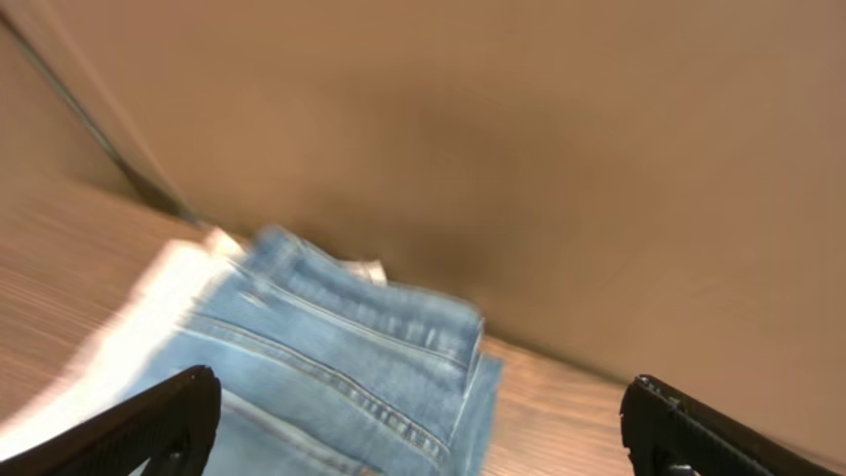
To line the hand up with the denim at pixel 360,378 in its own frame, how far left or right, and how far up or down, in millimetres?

40 mm to the left, 125 mm down

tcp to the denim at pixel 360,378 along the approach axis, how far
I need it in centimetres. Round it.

13 cm

